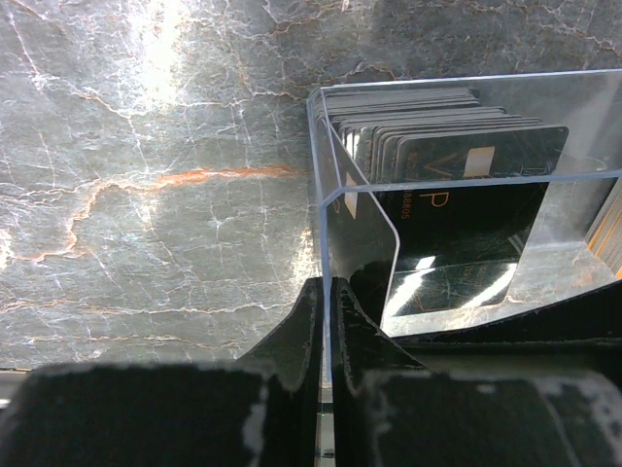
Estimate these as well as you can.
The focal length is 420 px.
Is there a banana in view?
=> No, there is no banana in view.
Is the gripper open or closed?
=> Nearly closed, on the box's edge
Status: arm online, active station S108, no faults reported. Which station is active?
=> The active station is S108.
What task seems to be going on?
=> The gripper seems to be grasping the edge of a clear box of dark cards.
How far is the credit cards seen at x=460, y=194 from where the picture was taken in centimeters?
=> 13.9
